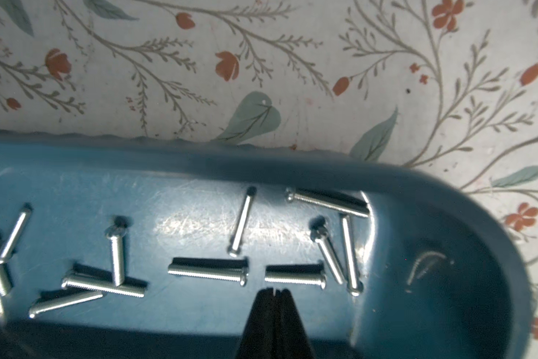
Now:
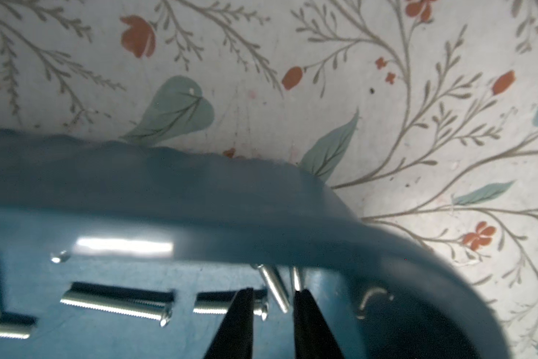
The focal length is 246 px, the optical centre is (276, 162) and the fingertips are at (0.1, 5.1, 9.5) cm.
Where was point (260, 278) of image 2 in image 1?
[318, 251]
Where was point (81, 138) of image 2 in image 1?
[185, 139]
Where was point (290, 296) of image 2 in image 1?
[344, 269]
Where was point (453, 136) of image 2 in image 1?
[486, 124]
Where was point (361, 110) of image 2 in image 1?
[400, 107]
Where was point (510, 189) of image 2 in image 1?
out of view
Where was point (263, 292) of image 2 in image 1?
[321, 266]
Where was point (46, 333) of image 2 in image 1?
[153, 296]
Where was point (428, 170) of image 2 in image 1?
[464, 155]
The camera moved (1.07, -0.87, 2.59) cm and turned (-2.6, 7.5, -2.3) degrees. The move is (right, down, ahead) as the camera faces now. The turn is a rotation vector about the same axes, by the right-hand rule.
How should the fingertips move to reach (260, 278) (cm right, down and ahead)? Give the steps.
In image 1: (318, 251)
Lens distortion: small
Corrected for the turn = (318, 251) rotated by (2.6, -7.5, 2.3) degrees = (282, 238)
Disparity in y = 238 − 278 = -40 px
Pixels from centre = 238 − 162 = 76 px
Depth = (focal length × move down − pixels from centre × move ahead) ÷ disparity = (246 × (-0.87) − 76 × 2.59) ÷ (-40) = (-214.02 − 196.84) ÷ (-40) = -410.86 ÷ (-40) = 10.3 cm
Right of the camera ≈ -0.7 cm
Down from the camera ≈ 4.5 cm
From the fingertips = (right, down, depth) − fingertips = (-0.7, 4.5, 10.3) − (0.1, 5.1, 9.5) = (-0.8, -0.6, 0.8) cm
Is that point where the fingertips would close? maybe
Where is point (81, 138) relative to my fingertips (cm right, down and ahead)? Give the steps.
In image 1: (185, 139)
Lens distortion: small
Corrected for the turn = (185, 139) rotated by (2.6, -7.5, 2.3) degrees = (147, 121)
Disparity in x = 147 − 81 = 66 px
Pixels from centre = 147 − 276 = -129 px
Depth = (focal length × move right − pixels from centre × move ahead) ÷ disparity = (246 × 1.07 − (-129) × 2.59) ÷ 66 = (263.22 − (-334.11)) ÷ 66 = 597.33 ÷ 66 = 9.1 cm
Right of the camera = (x − centre x) × depth ÷ focal length = (81 − 276) × 9.1 ÷ 246 = -7.2 cm
Down from the camera = (y − centre y) × depth ÷ focal length = (138 − 162) × 9.1 ÷ 246 = -0.9 cm
From the fingertips = (right, down, depth) − fingertips = (-7.2, -0.9, 9.1) − (0.1, 5.1, 9.5) = (-7.3, -6.0, -0.4) cm
Is that point where the fingertips would close? no
